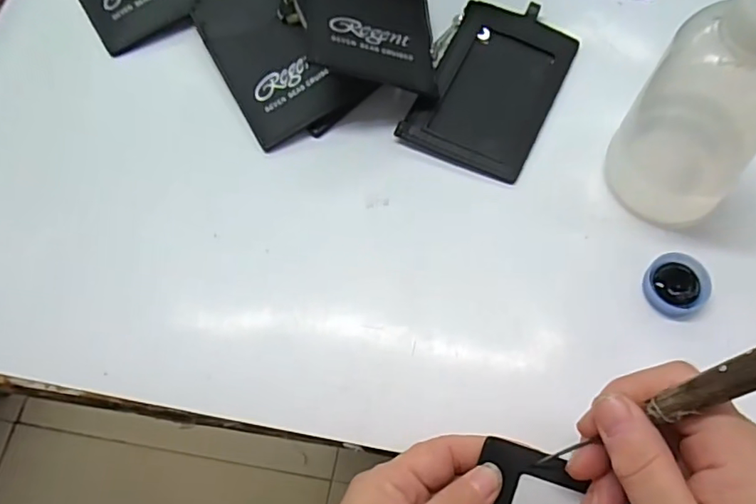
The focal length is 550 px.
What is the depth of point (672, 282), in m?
0.27
